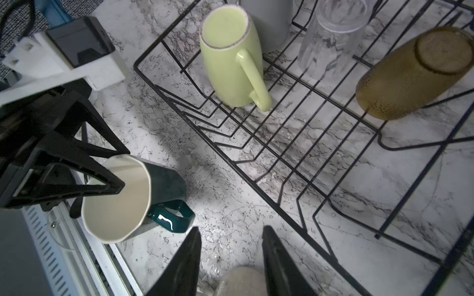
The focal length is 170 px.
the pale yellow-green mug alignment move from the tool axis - Left 1 millimetre, up 91 millimetres.
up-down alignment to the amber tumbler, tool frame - Up 79 millimetres.
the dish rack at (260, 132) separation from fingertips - 201 millimetres.
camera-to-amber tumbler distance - 160 millimetres.
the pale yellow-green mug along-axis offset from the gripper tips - 139 millimetres.
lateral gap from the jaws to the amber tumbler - Right 187 millimetres.
